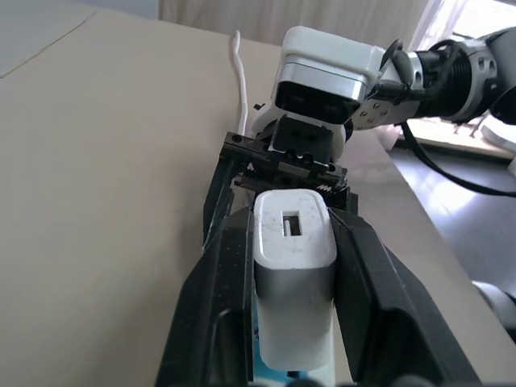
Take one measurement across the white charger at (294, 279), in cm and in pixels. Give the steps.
Actual size: about 5.6 cm
Edge pixels: (294, 189), (294, 370)
Size in the image = 370 - 189 = 181 px
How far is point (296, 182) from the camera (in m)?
0.199
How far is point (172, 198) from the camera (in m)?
0.234
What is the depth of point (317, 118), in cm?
17.6
